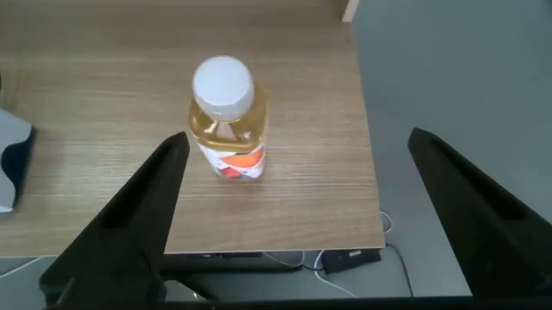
[INFO] closest to lens, the point at column 20, row 71 or the point at column 85, row 211: the point at column 85, row 211
[INFO] the point at column 297, row 259 camera range: 39 in
[INFO] the point at column 436, row 232 z distance from camera: 42 in
[INFO] the point at column 457, row 190 depth (from camera): 3 in
